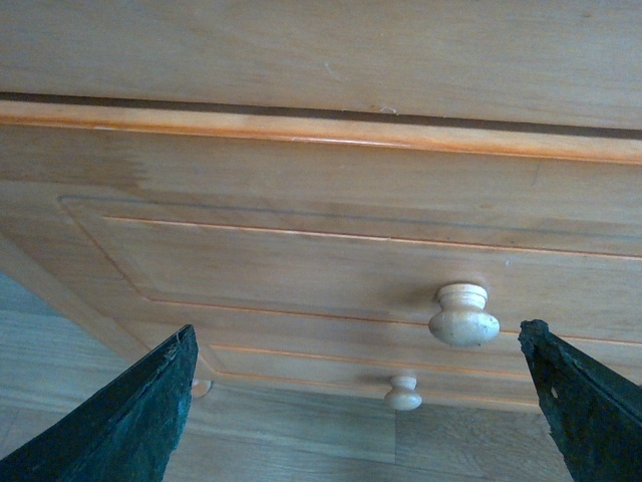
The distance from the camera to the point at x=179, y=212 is 12.5 cm.
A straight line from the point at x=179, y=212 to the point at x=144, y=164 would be 2.0 cm long.
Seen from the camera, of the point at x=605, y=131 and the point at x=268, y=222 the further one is the point at x=268, y=222.
